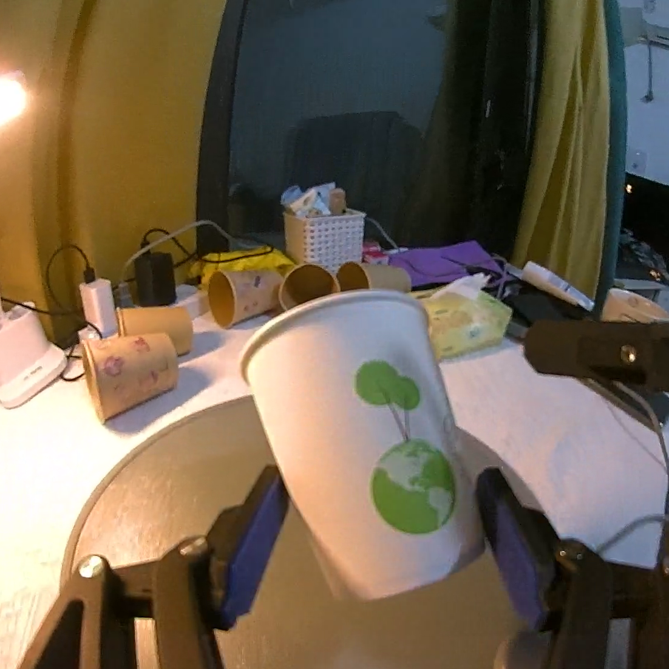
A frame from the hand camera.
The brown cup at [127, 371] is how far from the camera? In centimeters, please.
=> approx. 25.4 cm
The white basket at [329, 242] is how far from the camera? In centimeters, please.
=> approx. 49.9 cm
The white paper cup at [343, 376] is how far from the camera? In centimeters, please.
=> approx. 9.9 cm
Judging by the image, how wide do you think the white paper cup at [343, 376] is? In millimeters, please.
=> approx. 53 mm
